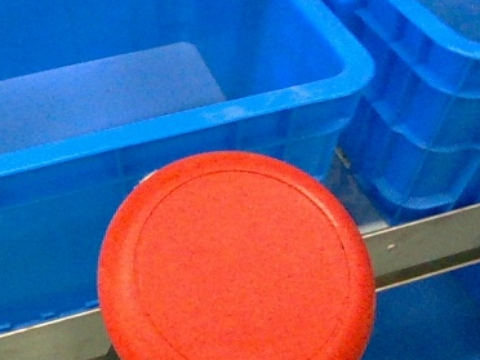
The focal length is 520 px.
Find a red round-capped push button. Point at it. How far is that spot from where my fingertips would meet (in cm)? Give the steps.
Where the fingertips would meet: at (209, 335), depth ~ 10.0 cm
Red round-capped push button: at (238, 287), depth ~ 6.4 cm
Forward = object depth - fingertip depth = 6.4 - 10.0 = -3.6 cm
Right of the fingertips ~ 0.0 cm
Down from the fingertips ~ -1.4 cm
Total distance = sqrt(forward**2 + right**2 + down**2) = sqrt((-3.6)**2 + 0.0**2 + (-1.4)**2) = 3.9 cm
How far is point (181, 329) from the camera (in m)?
0.062
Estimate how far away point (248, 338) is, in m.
0.062
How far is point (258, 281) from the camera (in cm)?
6.5
